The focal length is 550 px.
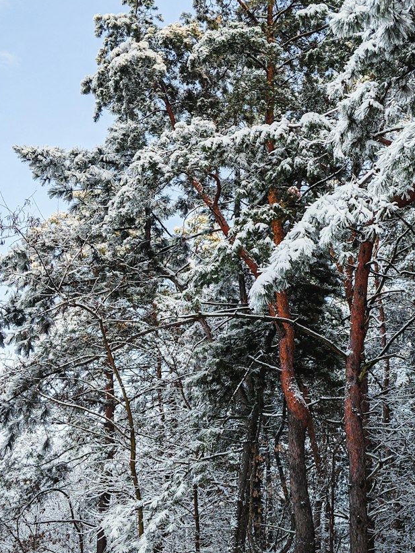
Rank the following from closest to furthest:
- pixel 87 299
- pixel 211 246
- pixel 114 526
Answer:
pixel 114 526 < pixel 87 299 < pixel 211 246

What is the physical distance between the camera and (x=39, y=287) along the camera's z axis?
40.3 feet

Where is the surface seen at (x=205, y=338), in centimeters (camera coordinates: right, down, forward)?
(-4, 144, 1274)

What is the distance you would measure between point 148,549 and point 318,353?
478 centimetres

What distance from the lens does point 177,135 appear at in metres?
10.0

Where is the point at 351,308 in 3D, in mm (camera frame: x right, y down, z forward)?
(2447, 540, 9189)

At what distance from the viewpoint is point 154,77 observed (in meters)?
10.9

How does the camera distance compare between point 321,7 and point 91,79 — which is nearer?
point 321,7

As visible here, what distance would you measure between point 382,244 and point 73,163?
871cm

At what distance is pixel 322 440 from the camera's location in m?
11.1

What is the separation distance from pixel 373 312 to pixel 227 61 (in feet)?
31.8

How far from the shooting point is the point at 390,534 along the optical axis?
40.0 ft

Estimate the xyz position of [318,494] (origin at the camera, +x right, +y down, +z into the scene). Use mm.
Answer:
(2392, 4705, 11572)

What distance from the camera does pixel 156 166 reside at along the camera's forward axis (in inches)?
388

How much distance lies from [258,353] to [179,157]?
13.5 ft

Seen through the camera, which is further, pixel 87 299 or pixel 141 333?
pixel 87 299

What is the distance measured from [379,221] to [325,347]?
348cm

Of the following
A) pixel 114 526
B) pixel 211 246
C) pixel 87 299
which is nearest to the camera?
pixel 114 526

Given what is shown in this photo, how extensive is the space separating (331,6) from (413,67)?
365cm

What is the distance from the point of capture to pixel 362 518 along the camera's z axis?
8.09 m

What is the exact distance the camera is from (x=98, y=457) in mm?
13470

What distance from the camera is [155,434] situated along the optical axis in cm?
1287
